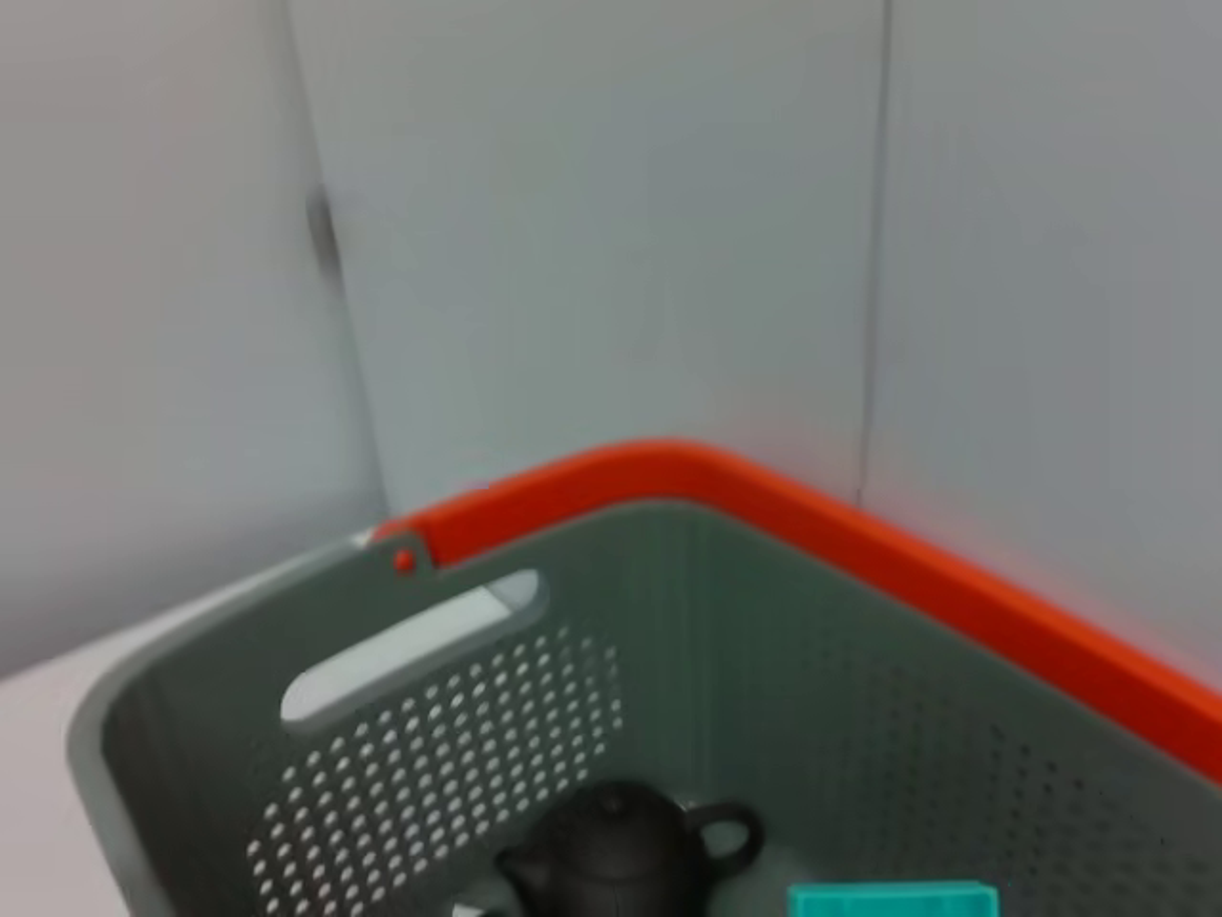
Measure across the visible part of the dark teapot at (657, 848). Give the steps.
True size ≈ 11.4 cm
Edge pixels: (505, 848), (760, 848)
Size in the image = 760 − 505 = 255 px
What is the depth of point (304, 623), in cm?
40.7
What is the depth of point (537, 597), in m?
0.49
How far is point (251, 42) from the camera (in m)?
0.64
